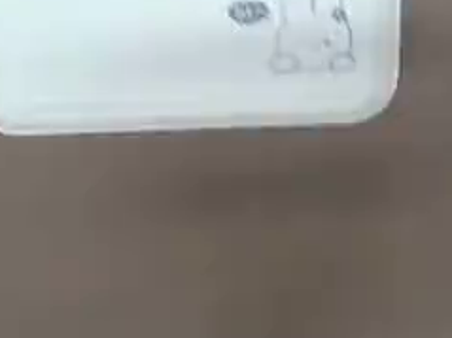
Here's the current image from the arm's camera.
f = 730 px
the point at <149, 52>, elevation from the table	0.0 centimeters
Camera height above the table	51.8 centimeters
